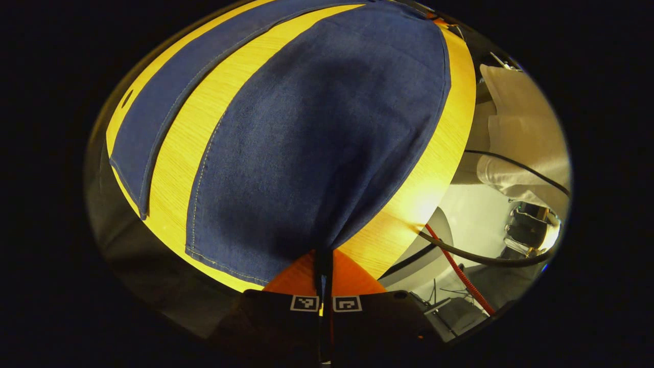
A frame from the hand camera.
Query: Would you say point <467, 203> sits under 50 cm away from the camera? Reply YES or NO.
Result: NO
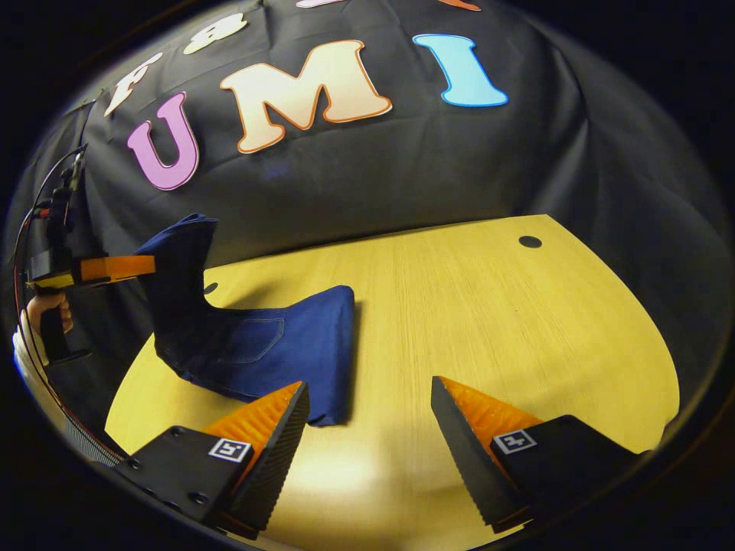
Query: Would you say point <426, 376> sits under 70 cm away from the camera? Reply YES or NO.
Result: YES
